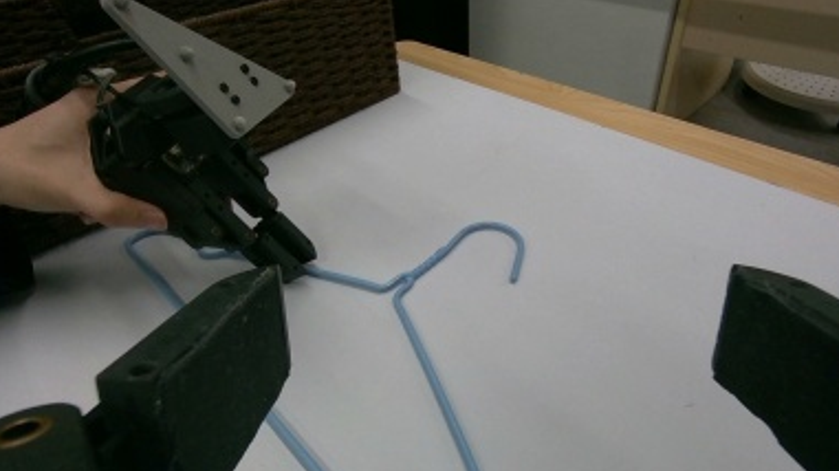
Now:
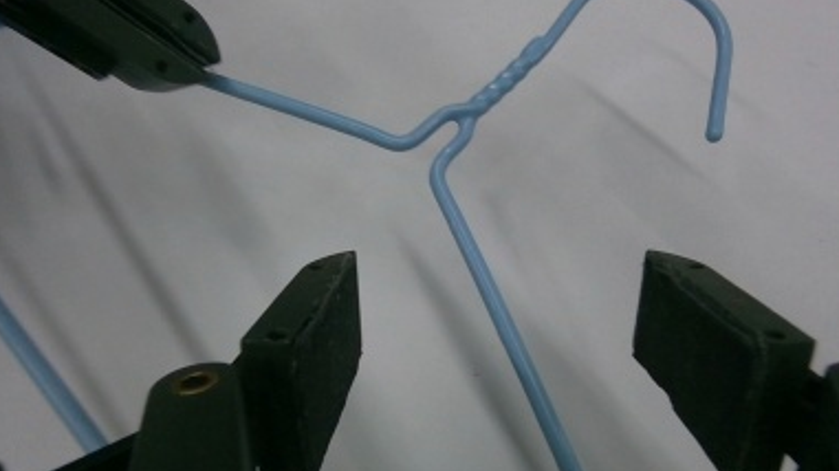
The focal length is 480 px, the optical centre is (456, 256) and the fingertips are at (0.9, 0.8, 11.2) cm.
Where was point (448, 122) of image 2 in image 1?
[402, 279]
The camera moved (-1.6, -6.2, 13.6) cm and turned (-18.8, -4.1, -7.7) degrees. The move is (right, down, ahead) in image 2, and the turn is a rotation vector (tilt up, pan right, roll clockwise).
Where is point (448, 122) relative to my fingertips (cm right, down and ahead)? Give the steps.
Same point in image 1: (402, 279)
Lens distortion: small
Without the rotation = (402, 279) rotated by (18.8, 4.1, 7.7) degrees = (443, 113)
Parallax in y = 113 - 122 = -9 px, too small to triangulate
Estimated depth ≈ 17.8 cm
Right of the camera = (x - centre x) · depth / focal length = (448 - 456) · 17.8 / 480 = -0.3 cm
Down from the camera = (y - centre y) · depth / focal length = (122 - 256) · 17.8 / 480 = -5.0 cm
Offset = (right, down, depth) - fingertips = (-0.3, -5.0, 17.8) - (0.9, 0.8, 11.2) = (-1.2, -5.8, 6.6) cm
Is that point where the fingertips would close? no
